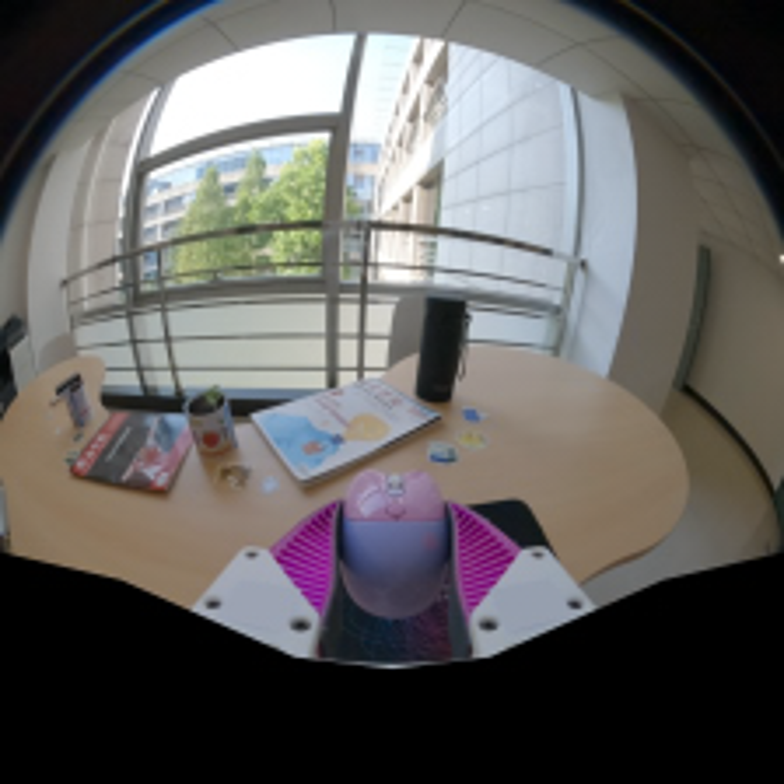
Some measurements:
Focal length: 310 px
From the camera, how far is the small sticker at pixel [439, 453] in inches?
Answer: 18.8 inches
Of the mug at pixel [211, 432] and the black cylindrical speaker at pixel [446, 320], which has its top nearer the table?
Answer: the mug
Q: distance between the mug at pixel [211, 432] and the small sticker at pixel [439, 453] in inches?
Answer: 13.8 inches
